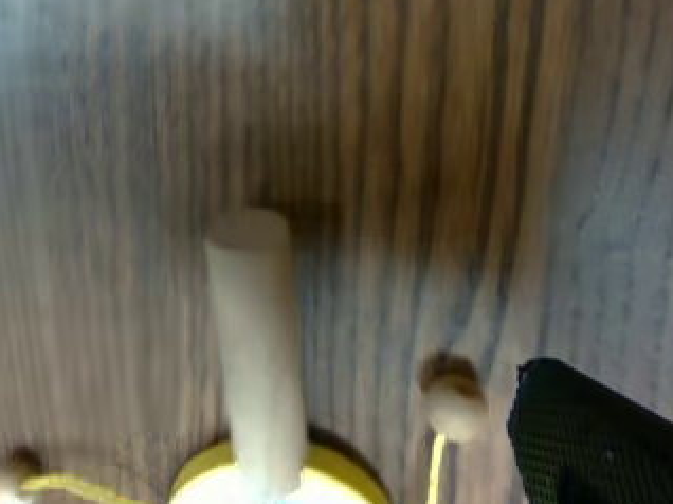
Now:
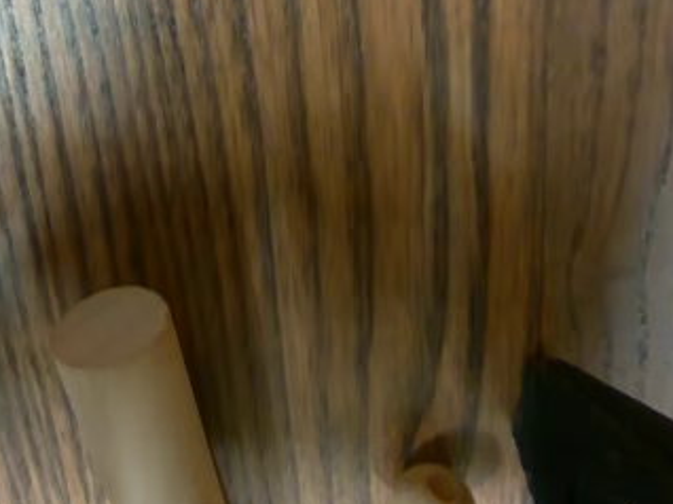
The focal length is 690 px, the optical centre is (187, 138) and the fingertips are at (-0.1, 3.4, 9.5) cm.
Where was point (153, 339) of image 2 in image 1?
[278, 243]
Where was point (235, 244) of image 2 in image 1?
[337, 190]
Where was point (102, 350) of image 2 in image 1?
[244, 242]
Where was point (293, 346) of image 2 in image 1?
[366, 272]
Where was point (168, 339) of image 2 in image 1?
[287, 243]
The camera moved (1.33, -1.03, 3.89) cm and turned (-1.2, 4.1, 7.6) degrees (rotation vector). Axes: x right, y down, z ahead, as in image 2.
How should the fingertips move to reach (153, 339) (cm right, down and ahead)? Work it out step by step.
In image 1: (278, 243)
Lens distortion: small
Without the rotation = (278, 243) rotated by (1.2, -4.1, -7.6) degrees = (240, 218)
Disparity in y = 218 - 339 = -121 px
Pixels from centre = 218 - 138 = 80 px
Depth = (focal length * move down - pixels from centre * move ahead) / disparity = (690 * (-1.03) - 80 * 3.89) / (-121) = (-710.7 - 311.2) / (-121) = -1021.9 / (-121) = 8.4 cm
Right of the camera = (x - centre x) * depth / focal length = (153 - 187) * 8.4 / 690 = -0.4 cm
Down from the camera = (y - centre y) * depth / focal length = (339 - 138) * 8.4 / 690 = 2.4 cm
From the fingertips = (right, down, depth) - fingertips = (-0.4, 2.4, 8.4) - (-0.1, 3.4, 9.5) = (-0.3, -1.0, -1.1) cm
Is that point where the fingertips would close? maybe
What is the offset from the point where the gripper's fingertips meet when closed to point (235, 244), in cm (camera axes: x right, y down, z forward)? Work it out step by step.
In image 1: (337, 190)
Lens distortion: small
Without the rotation = (337, 190) rotated by (1.2, -4.1, -7.6) degrees = (291, 158)
Disparity in y = 158 - 244 = -86 px
Pixels from centre = 158 - 138 = 20 px
Depth = (focal length * move down - pixels from centre * move ahead) / disparity = (690 * (-1.03) - 20 * 3.89) / (-86) = (-710.7 - 77.8) / (-86) = -788.5 / (-86) = 9.2 cm
Right of the camera = (x - centre x) * depth / focal length = (235 - 187) * 9.2 / 690 = 0.6 cm
Down from the camera = (y - centre y) * depth / focal length = (244 - 138) * 9.2 / 690 = 1.4 cm
From the fingertips = (right, down, depth) - fingertips = (0.6, 1.4, 9.2) - (-0.1, 3.4, 9.5) = (0.7, -2.0, -0.3) cm
Is that point where the fingertips would close? no
